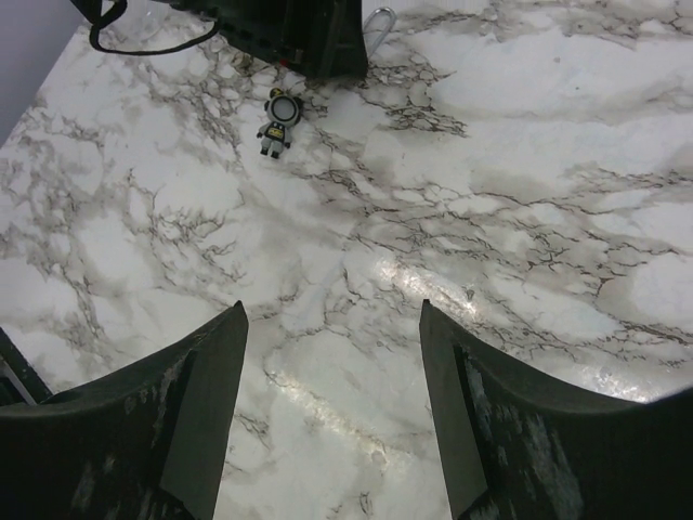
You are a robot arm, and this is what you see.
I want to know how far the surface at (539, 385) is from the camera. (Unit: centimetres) Roughly 8.0 cm.
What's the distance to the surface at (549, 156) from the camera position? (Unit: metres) Looks like 0.286 m.
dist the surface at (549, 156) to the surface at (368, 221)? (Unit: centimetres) It's about 13.3 cm.
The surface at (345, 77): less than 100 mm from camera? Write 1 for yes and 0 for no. 0
